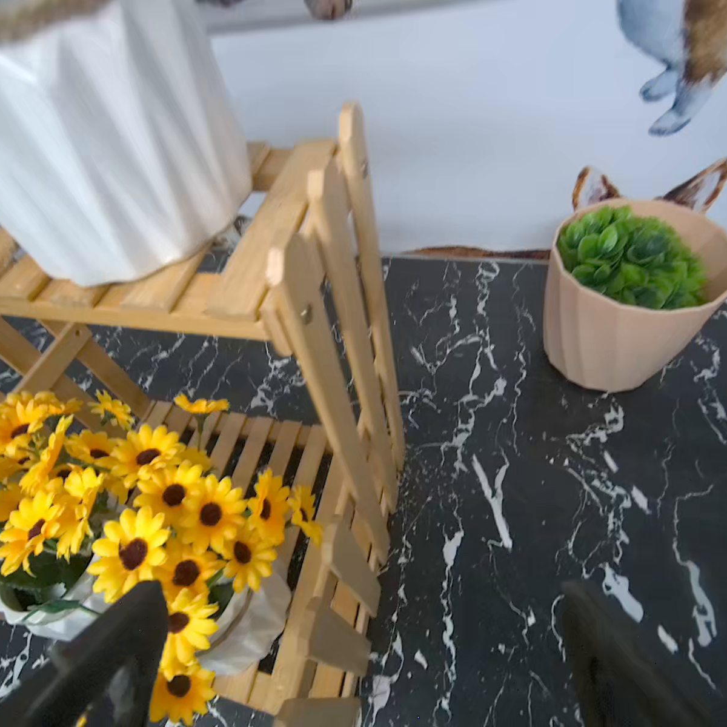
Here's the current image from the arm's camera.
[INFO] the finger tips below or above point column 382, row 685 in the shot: above
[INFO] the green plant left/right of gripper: right
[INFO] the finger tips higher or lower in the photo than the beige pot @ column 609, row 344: lower
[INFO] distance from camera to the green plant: 335mm
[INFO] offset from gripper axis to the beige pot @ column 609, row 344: right: 203mm, down: 48mm
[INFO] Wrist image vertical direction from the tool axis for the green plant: up
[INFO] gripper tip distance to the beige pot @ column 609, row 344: 327mm
